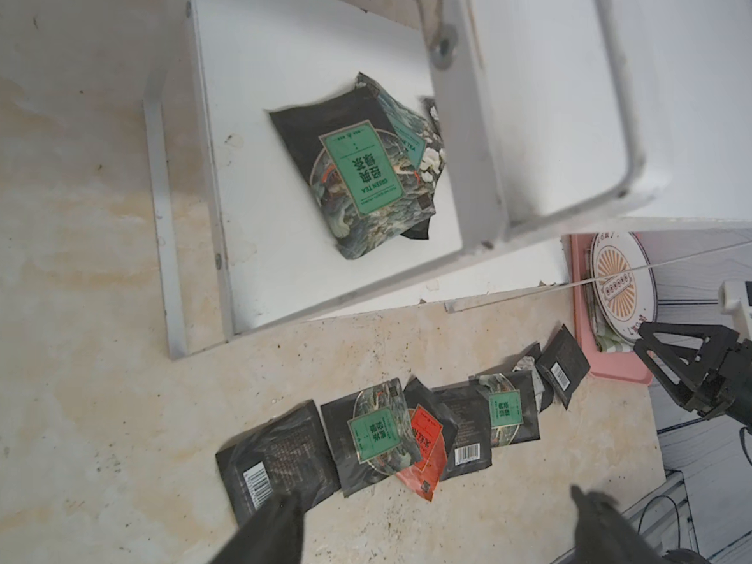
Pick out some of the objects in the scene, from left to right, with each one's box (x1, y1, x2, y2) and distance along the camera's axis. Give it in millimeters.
1. black food packet: [216, 400, 340, 526], 356 mm
2. black food packet: [269, 78, 435, 259], 255 mm
3. black food packet: [321, 379, 421, 497], 398 mm
4. red food packet: [396, 406, 447, 502], 424 mm
5. black food packet: [434, 384, 493, 481], 473 mm
6. black food packet: [472, 371, 540, 447], 513 mm
7. black food packet: [536, 325, 590, 409], 597 mm

